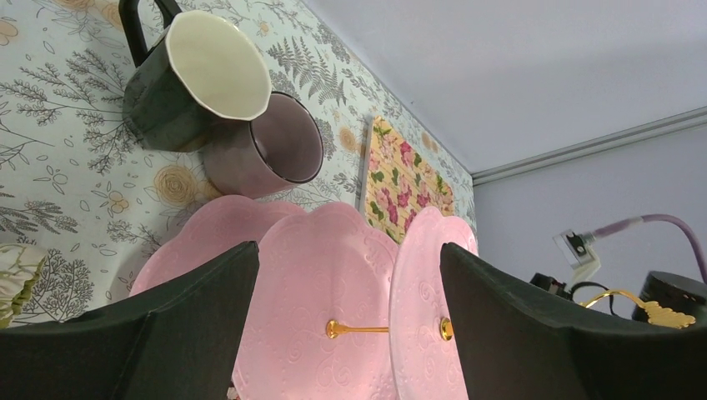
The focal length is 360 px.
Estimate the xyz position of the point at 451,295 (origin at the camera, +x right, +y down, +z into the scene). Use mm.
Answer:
(36, 34, 134)

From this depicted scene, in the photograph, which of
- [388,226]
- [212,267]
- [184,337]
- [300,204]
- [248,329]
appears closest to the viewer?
[184,337]

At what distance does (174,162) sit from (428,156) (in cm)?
55.8

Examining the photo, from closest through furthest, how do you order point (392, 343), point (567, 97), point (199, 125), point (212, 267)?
point (212, 267)
point (392, 343)
point (199, 125)
point (567, 97)

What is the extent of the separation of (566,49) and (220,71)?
0.610 meters

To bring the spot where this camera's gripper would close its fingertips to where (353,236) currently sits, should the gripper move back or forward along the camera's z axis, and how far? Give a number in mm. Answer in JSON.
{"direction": "forward", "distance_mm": 164}

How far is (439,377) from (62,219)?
0.276 metres

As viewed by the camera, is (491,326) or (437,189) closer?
(491,326)

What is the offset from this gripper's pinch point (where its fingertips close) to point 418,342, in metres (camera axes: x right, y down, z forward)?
(0.036, 0.056, 0.043)

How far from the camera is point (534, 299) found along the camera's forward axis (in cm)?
8.6

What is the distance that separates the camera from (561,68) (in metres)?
0.663

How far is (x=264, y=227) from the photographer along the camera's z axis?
0.368 m

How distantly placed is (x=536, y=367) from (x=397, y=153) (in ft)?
1.959

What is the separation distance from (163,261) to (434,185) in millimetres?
579

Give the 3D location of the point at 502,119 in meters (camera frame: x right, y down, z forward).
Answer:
(0.329, -0.188, 0.797)

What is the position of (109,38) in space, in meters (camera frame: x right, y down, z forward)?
(-0.213, -0.143, 0.307)

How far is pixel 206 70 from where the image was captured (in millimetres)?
288

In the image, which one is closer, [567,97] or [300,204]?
[300,204]

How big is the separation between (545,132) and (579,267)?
0.560m

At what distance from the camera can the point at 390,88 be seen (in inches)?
27.94

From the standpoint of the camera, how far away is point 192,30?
0.252 m

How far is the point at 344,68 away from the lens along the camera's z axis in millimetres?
595

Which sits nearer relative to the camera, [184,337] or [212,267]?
[184,337]

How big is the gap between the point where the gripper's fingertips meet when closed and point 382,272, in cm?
18.7

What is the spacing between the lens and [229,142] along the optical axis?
0.311m

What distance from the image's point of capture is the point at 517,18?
57.3cm

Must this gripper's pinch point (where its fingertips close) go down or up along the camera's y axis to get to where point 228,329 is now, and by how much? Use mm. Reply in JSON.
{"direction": "down", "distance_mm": 21}
